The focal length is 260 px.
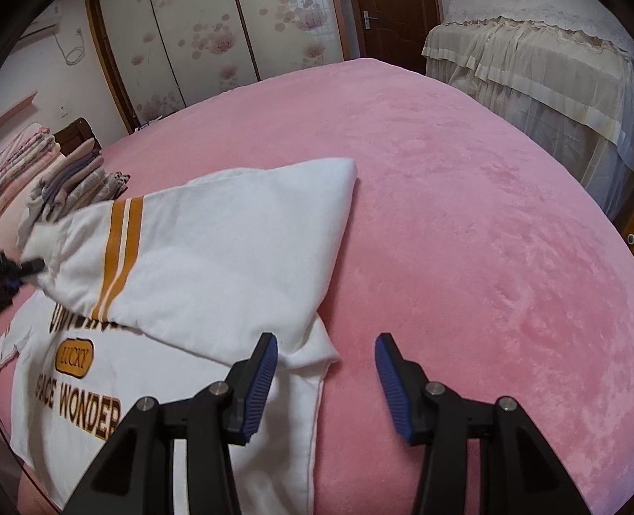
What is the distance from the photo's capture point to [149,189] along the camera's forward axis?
1.236 ft

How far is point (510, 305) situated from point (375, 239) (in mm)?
101

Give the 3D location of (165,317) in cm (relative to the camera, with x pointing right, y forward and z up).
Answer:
(-11.1, 16.1, -4.2)

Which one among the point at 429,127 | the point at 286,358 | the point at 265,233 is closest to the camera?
the point at 286,358

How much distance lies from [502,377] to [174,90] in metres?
2.57

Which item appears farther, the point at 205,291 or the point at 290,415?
the point at 205,291

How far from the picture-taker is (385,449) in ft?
0.31

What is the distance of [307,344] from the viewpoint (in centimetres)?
13.2

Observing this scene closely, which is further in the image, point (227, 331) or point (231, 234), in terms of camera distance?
point (231, 234)

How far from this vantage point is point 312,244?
168mm

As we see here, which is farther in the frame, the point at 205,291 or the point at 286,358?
the point at 205,291

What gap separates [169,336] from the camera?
0.15 metres

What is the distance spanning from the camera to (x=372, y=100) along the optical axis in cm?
41.0

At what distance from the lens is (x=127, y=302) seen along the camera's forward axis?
18.0 centimetres

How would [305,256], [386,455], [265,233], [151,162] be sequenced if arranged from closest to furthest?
[386,455], [305,256], [265,233], [151,162]

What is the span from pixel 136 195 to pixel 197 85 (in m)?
1.97

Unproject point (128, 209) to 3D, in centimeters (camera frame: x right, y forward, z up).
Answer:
(-21.2, 22.9, 5.7)

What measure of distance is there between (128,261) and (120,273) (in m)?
0.01

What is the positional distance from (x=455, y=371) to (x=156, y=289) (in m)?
0.22

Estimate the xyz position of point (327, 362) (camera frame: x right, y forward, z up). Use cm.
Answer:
(0.6, 12.9, -5.5)

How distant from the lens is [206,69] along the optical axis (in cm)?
155.5

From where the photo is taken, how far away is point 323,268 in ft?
0.52

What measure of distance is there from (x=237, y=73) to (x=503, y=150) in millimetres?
2136
